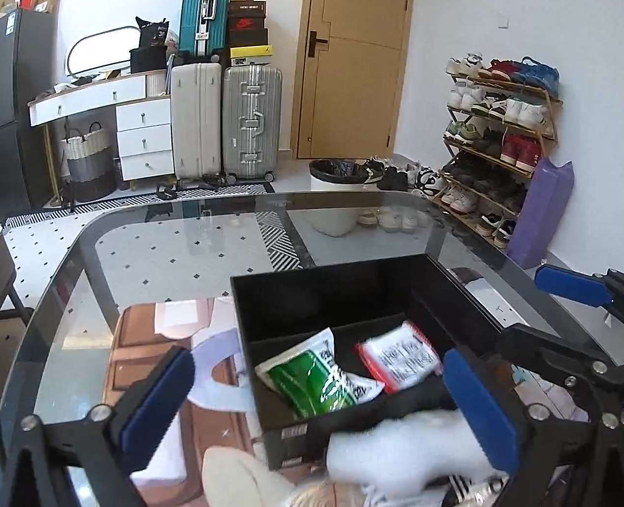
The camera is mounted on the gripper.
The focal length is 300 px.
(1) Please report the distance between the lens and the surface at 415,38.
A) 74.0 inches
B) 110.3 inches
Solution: A
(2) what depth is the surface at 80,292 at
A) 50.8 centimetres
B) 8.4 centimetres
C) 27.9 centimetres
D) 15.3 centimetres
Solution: C
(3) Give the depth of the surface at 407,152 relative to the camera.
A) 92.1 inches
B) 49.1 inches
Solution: A
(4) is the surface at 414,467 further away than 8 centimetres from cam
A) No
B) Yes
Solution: B
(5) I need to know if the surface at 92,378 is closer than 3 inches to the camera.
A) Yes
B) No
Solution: B
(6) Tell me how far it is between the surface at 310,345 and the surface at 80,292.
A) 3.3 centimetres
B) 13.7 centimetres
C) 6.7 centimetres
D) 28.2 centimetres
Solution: D
